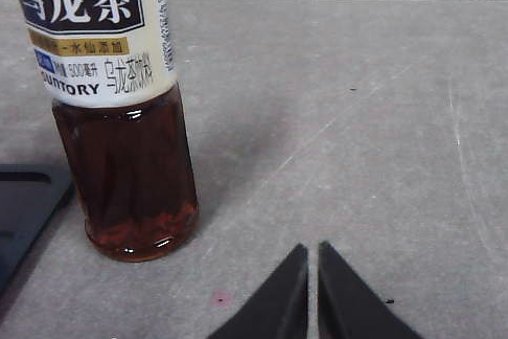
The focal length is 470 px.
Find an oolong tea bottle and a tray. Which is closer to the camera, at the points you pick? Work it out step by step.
Oolong tea bottle: pixel (115, 96), depth ≈ 21.0 cm
Tray: pixel (9, 211), depth ≈ 29.1 cm
Comparison: 21.0 < 29.1
Closer: oolong tea bottle
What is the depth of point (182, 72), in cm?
46.5
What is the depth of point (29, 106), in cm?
40.2
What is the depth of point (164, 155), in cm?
24.2
